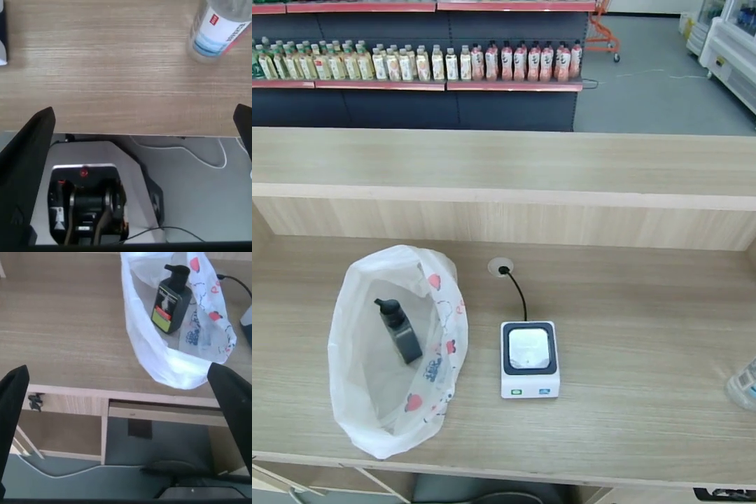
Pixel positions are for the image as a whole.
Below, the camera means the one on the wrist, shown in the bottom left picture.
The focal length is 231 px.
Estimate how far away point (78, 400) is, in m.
0.495
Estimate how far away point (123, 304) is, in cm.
55.3
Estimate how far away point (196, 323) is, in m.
0.493
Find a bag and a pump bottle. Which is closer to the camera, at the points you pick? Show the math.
Bag: pixel (179, 357), depth ≈ 34.4 cm
Pump bottle: pixel (171, 300), depth ≈ 43.3 cm
Depths: 34.4 < 43.3
Closer: bag
